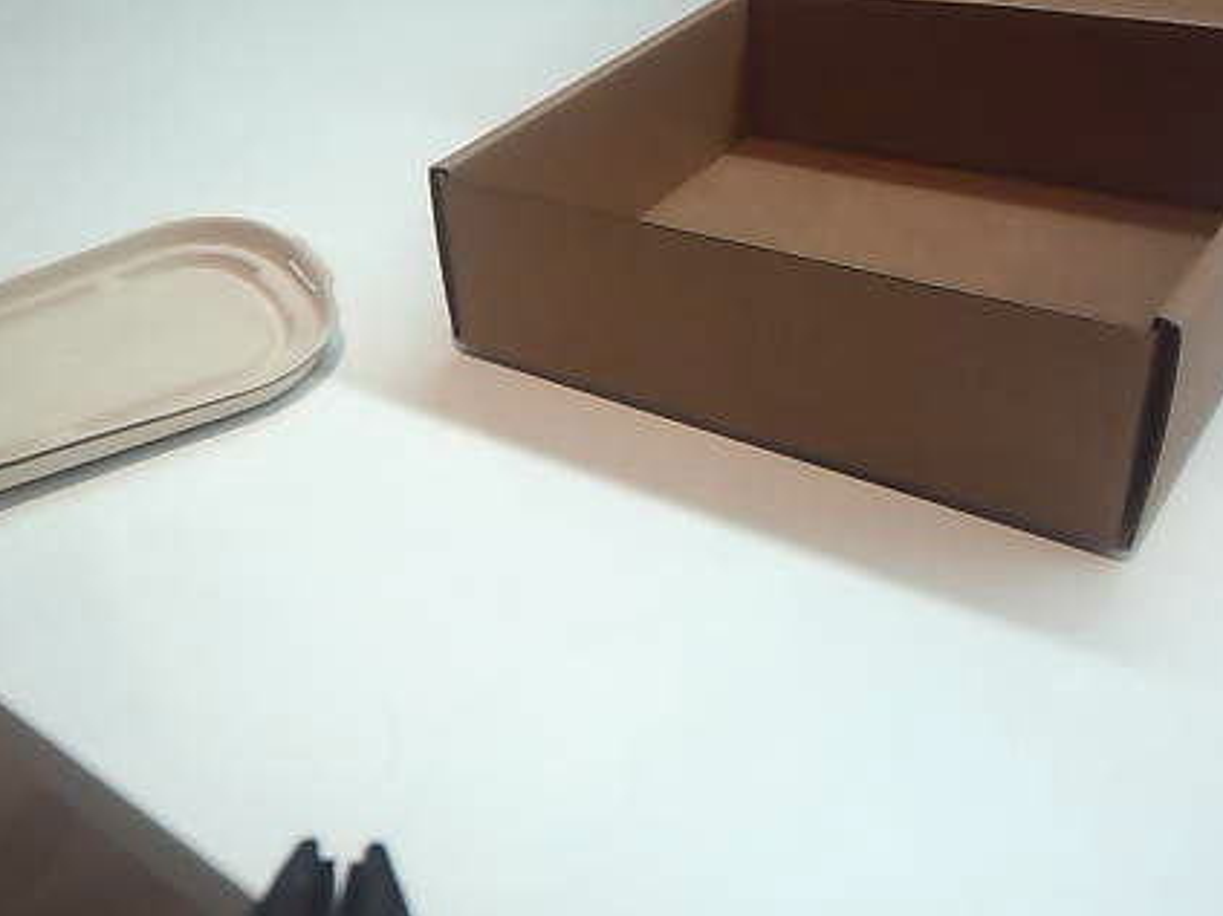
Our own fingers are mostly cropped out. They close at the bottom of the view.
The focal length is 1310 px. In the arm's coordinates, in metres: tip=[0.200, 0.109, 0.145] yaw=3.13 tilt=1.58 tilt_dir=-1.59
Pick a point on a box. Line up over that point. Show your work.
Box: pixel (943, 218)
Where the gripper would land: below the image
Error right in the image ≈ 0.155 m
Error up in the image ≈ 0.356 m
Image right, in the arm's axes = (cos(yaw), sin(yaw)) = (cos(3.13), sin(3.13)) = (-1.000, 0.012)
Image up, in the arm's axes = (-sin(yaw), cos(yaw)) = (-0.012, -1.000)
Move = error right × image right + error up × image up = 0.155 × (-1.000, 0.012) + 0.356 × (-0.012, -1.000) = (-0.159, -0.354) m
Target = tip + move = (0.200, 0.109) + (-0.159, -0.354) = (0.041, -0.245) m
Length of the move = √((-0.159)² + (-0.354)²) = 0.388 m
Already lined up (within 0.02 m)? 0.388 ≥ 0.02, so no
